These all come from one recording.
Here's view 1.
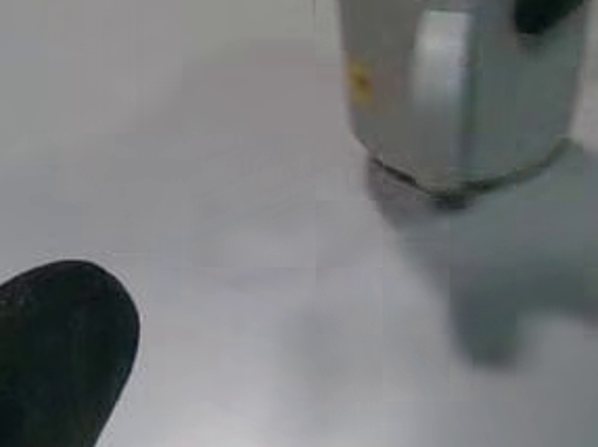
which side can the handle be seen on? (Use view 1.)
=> right
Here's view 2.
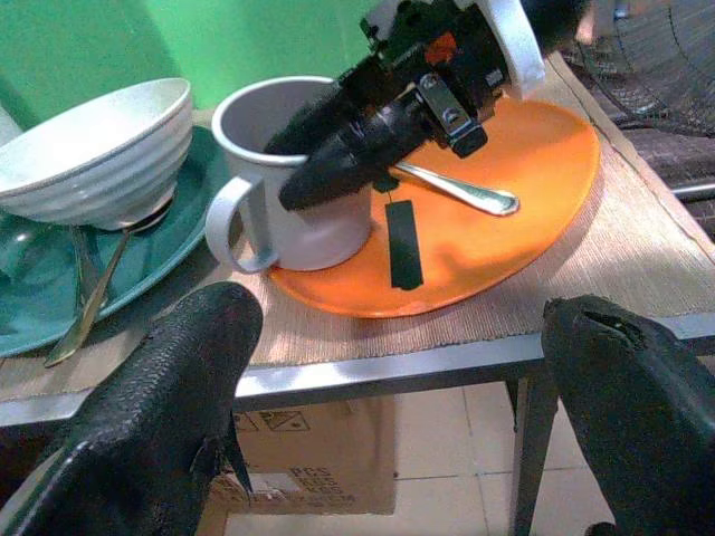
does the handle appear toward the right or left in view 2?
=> left
